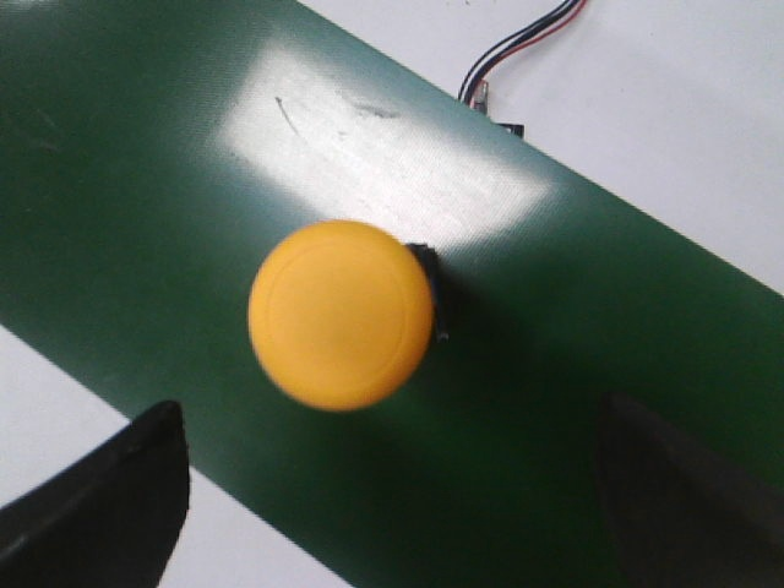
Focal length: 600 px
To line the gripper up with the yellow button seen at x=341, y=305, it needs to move 1 cm left.
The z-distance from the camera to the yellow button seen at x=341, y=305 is 10 cm.
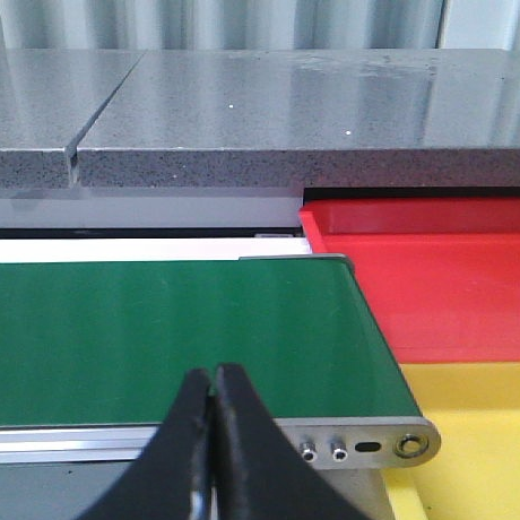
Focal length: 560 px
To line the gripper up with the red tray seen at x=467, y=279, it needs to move 22 cm right.
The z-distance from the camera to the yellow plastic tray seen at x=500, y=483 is 30 cm.
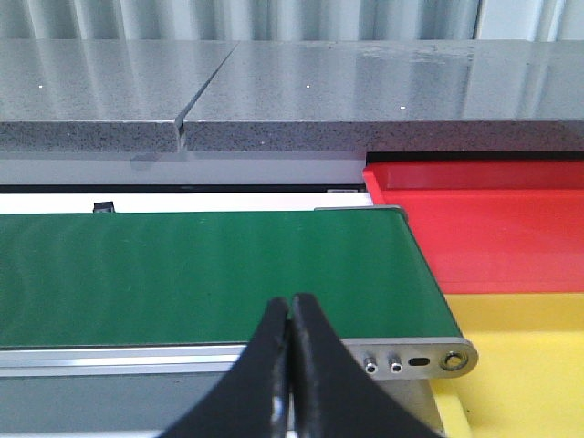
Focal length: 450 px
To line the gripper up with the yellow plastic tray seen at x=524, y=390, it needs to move 15 cm right.
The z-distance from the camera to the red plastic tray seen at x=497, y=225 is 49 cm.
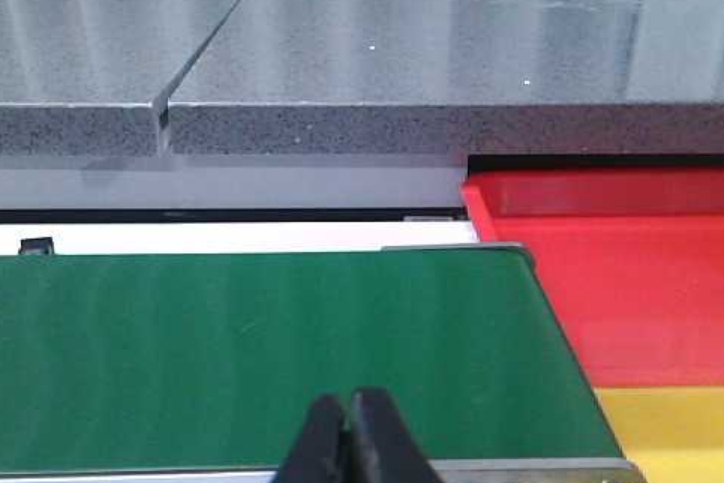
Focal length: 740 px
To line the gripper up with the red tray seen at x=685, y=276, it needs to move 22 cm right.
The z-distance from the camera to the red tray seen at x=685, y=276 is 49 cm.
